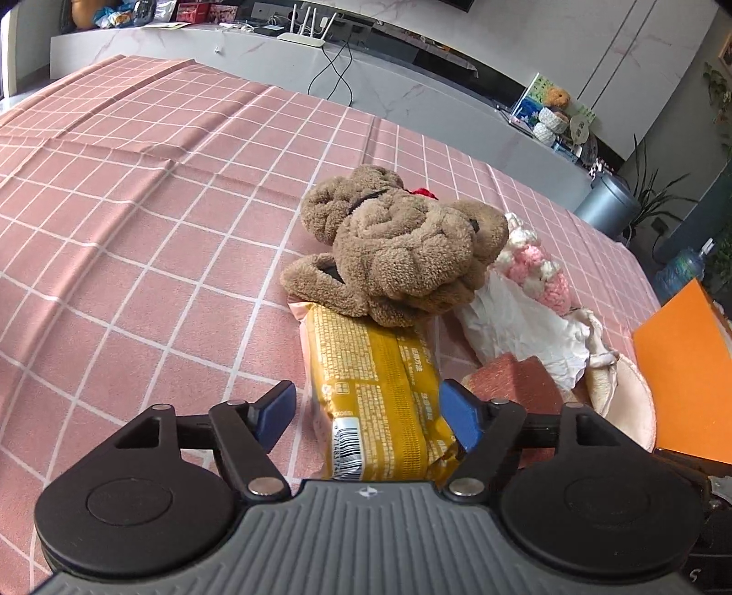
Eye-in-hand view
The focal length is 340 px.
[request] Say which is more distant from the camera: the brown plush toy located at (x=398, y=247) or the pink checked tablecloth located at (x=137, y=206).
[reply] The pink checked tablecloth
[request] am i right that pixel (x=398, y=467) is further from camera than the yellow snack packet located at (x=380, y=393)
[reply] No
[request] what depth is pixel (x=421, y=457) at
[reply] 0.129 metres
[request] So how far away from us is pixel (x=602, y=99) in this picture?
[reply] 1.182 metres
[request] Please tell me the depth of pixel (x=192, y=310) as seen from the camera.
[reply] 0.178 metres
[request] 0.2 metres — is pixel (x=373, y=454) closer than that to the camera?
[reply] Yes
